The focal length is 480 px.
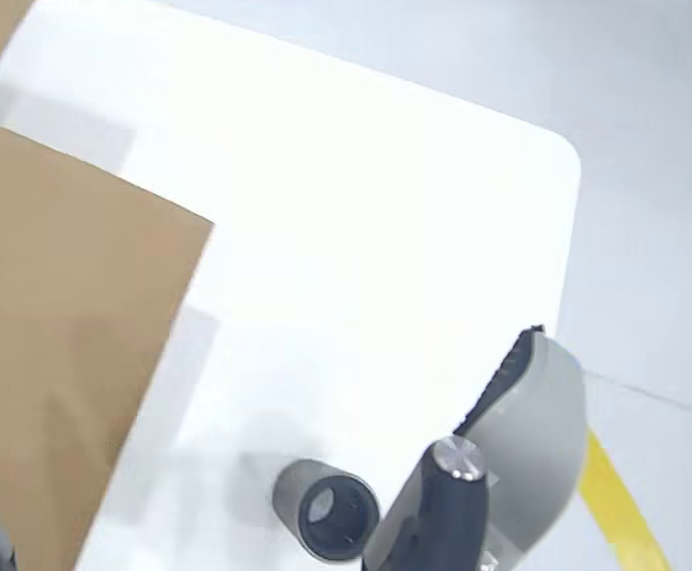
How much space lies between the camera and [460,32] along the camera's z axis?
4.289 feet

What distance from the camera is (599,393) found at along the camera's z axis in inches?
41.97

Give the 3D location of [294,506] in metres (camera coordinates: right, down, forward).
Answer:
(-0.030, 0.129, 0.273)

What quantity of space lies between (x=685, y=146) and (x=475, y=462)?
1566 millimetres

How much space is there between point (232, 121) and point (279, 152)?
0.048m

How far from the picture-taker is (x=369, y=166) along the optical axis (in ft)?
1.353

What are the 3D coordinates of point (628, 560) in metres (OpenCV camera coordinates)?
(0.533, 0.516, 0.978)

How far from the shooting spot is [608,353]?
3.615 feet

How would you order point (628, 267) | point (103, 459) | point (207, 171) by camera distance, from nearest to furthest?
point (103, 459) < point (207, 171) < point (628, 267)

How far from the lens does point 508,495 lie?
91mm

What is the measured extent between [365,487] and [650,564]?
1.002 meters

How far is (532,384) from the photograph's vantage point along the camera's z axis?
97 mm

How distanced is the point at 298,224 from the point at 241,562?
252mm

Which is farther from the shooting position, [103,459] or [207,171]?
[207,171]

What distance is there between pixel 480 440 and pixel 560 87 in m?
1.437

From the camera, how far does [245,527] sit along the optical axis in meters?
0.312

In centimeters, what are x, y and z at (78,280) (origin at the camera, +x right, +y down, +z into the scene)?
(-11.0, -0.4, 17.7)

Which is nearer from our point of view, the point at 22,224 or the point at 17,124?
the point at 22,224

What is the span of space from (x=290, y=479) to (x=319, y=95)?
0.313 metres

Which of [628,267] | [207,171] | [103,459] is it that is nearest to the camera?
[103,459]

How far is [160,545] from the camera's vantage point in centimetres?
29.3

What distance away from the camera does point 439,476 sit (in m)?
0.084

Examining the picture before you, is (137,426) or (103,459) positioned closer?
(103,459)
